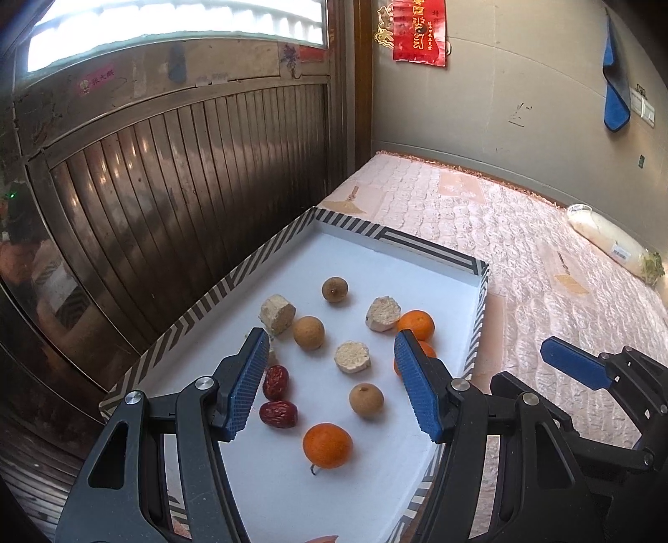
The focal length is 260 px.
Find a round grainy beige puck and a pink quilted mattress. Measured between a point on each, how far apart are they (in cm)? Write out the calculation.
Round grainy beige puck: at (351, 357), depth ≈ 19.0 cm
Pink quilted mattress: at (520, 229), depth ≈ 35.5 cm
Offset across the image ≈ 34.7 cm
Depth offset = 35.5 − 19.0 = 16.5 cm
Distance = √(offset across the image² + depth offset²) = √(34.7² + 16.5²) = 38.4 cm
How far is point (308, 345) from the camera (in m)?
0.200
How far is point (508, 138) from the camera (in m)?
0.565
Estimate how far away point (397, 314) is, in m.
0.216
